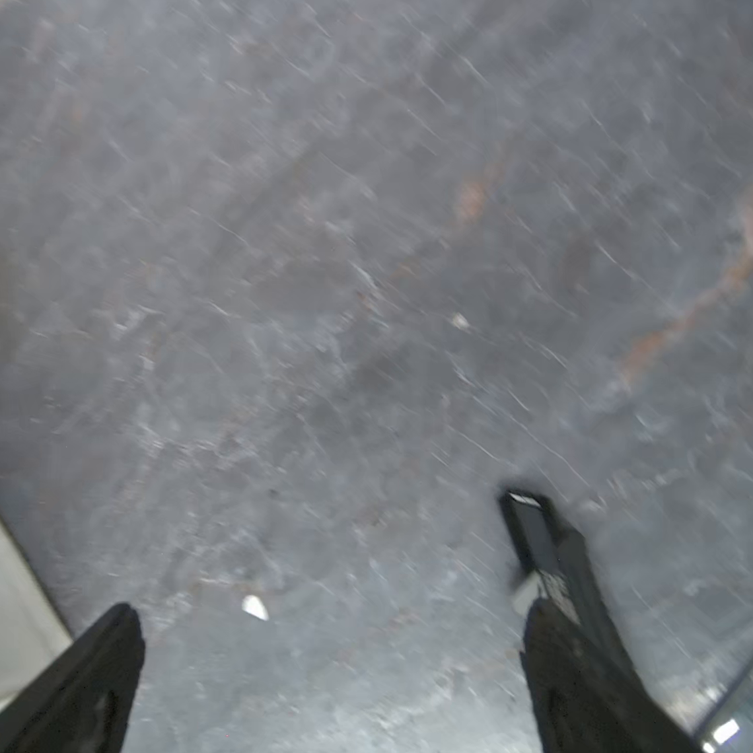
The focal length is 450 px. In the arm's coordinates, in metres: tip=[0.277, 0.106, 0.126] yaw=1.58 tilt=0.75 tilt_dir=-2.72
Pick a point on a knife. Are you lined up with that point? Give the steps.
Knife: at (545, 549)
Going straight down, the gripper lands at: (416, 553)
Gap right in the picture ≈ 0.052 m
Gap up in the picture ≈ 0.006 m
Picture right, in the arm's axes = (cos(yaw), sin(yaw)) = (cos(1.58), sin(1.58)) = (-0.009, 1.000)
Picture up, in the arm's axes = (-sin(yaw), cos(yaw)) = (-1.000, -0.009)
Move = gap right × picture right + gap up × picture up = 0.052 × (-0.009, 1.000) + 0.006 × (-1.000, -0.009) = (-0.006, 0.052) m
Goal = tip + move = (0.277, 0.106) + (-0.006, 0.052) = (0.271, 0.158) m
Length of the move = √((-0.006)² + 0.052²) = 0.052 m
Lined up (within 0.02 m)? 0.052 ≥ 0.02, so no
